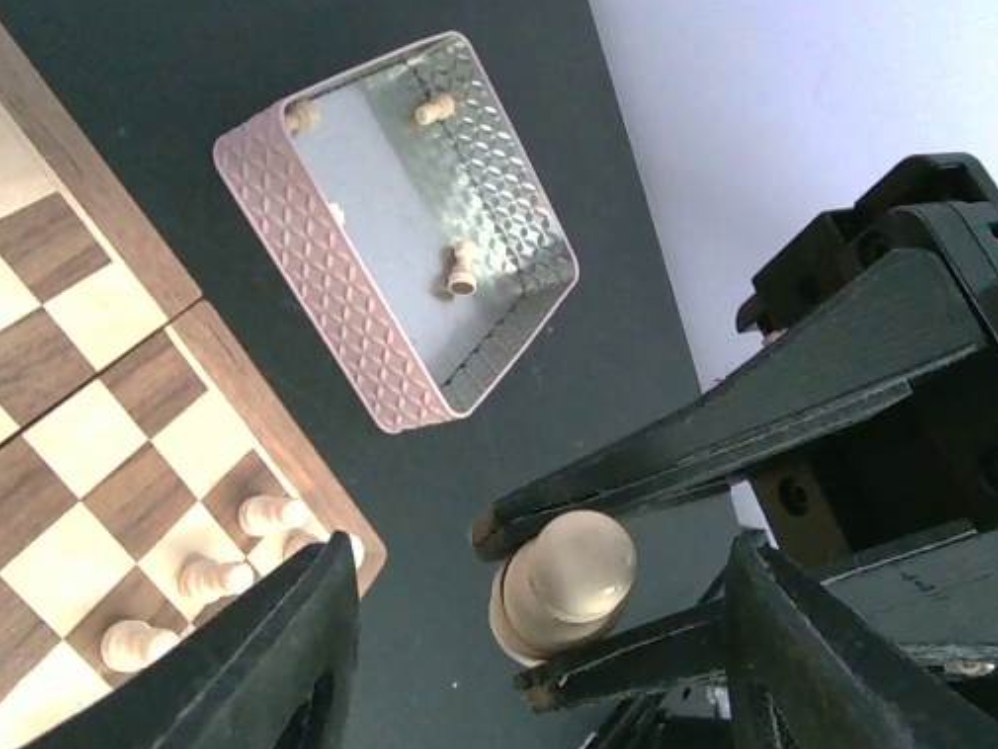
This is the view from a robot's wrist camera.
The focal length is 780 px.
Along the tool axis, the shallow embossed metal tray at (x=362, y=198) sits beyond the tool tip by thirteen inches.
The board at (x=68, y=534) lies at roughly ten inches from the camera.
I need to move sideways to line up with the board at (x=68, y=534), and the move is six inches to the left.
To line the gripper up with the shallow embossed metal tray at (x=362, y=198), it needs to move four inches to the left.
